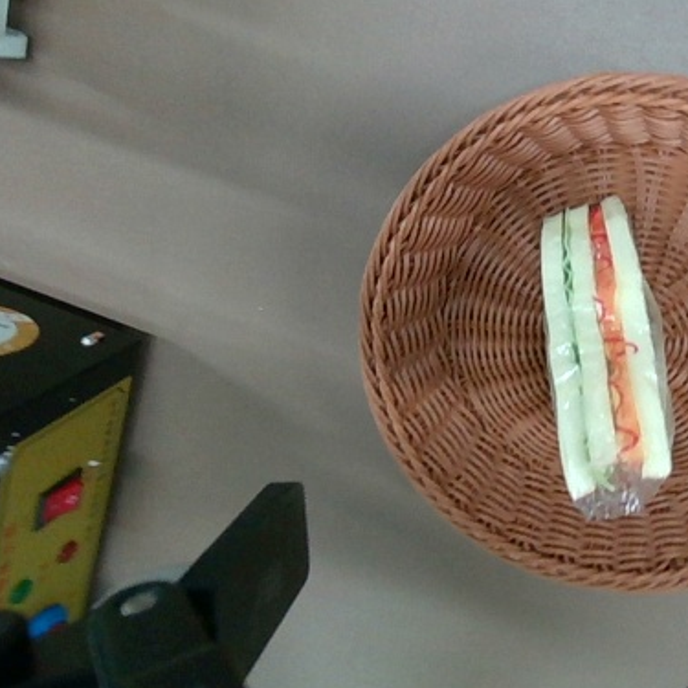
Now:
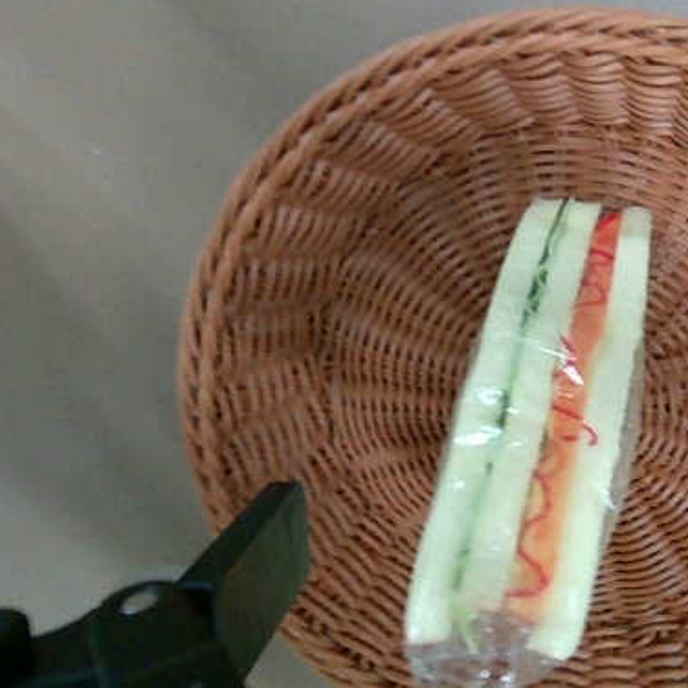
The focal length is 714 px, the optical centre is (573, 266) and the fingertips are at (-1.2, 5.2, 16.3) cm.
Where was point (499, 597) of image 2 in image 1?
[615, 456]
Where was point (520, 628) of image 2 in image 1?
[633, 468]
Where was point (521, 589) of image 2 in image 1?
[625, 447]
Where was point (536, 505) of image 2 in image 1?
[616, 399]
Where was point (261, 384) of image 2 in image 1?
[427, 408]
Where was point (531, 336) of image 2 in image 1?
[575, 304]
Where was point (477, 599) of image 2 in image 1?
[602, 461]
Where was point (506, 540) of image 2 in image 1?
[606, 425]
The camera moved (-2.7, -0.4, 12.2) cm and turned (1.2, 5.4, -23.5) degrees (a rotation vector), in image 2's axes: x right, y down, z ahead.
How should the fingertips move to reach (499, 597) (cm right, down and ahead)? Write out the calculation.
Same point in image 1: (615, 456)
Lens distortion: small
With the camera's turn undone = (615, 456) rotated by (-1.2, -5.4, 23.5) degrees = (466, 460)
Shift in y = 460 - 597 = -137 px
Pixels from centre = 460 - 266 = 194 px
Depth = (focal length * move down - pixels from centre * move ahead) / shift = (714 * (-0.4) - 194 * 12.2) / (-137) = (-285.6 - 2366.8) / (-137) = -2652.4 / (-137) = 19.4 cm
Right of the camera = (x - centre x) * depth / focal length = (499 - 573) * 19.4 / 714 = -2.0 cm
Down from the camera = (y - centre y) * depth / focal length = (597 - 266) * 19.4 / 714 = 9.0 cm
Offset = (right, down, depth) - fingertips = (-2.0, 9.0, 19.4) - (-1.2, 5.2, 16.3) = (-0.8, 3.8, 3.1) cm
Would closing now pinch that exact spot? no
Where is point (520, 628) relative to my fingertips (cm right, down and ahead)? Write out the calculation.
Same point in image 1: (633, 468)
Lens distortion: small
With the camera's turn undone = (633, 468) rotated by (-1.2, -5.4, 23.5) degrees = (478, 478)
Shift in y = 478 - 628 = -150 px
Pixels from centre = 478 - 266 = 212 px
Depth = (focal length * move down - pixels from centre * move ahead) / shift = (714 * (-0.4) - 212 * 12.2) / (-150) = (-285.6 - 2586.4) / (-150) = -2872 / (-150) = 19.1 cm
Right of the camera = (x - centre x) * depth / focal length = (520 - 573) * 19.1 / 714 = -1.4 cm
Down from the camera = (y - centre y) * depth / focal length = (628 - 266) * 19.1 / 714 = 9.7 cm
Offset = (right, down, depth) - fingertips = (-1.4, 9.7, 19.1) - (-1.2, 5.2, 16.3) = (-0.2, 4.5, 2.8) cm
Would closing now pinch that exact spot? no
